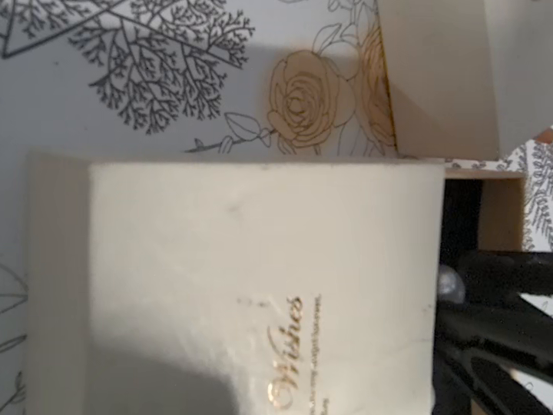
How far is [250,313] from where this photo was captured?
0.099m

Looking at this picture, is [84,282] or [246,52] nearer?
[84,282]

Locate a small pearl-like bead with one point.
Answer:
(450, 280)

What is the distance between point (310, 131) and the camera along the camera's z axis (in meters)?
0.151

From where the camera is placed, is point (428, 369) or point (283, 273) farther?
point (428, 369)

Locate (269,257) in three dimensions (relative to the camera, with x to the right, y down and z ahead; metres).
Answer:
(-0.002, 0.009, 0.100)

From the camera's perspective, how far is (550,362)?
0.411ft

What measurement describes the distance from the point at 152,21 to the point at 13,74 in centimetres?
3.3

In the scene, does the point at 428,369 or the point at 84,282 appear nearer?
the point at 84,282

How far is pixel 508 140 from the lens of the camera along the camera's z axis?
5.91 inches

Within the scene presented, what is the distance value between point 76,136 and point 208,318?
48 millimetres

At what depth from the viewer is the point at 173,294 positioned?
8.8 centimetres

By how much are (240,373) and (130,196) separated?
0.130 feet

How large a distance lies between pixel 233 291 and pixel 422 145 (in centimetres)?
9.4

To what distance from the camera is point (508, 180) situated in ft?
0.546

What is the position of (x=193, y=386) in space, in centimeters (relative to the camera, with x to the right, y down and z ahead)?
(-1.5, 2.9, 9.3)

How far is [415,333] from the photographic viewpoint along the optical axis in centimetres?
13.5

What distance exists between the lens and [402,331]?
13.1 cm
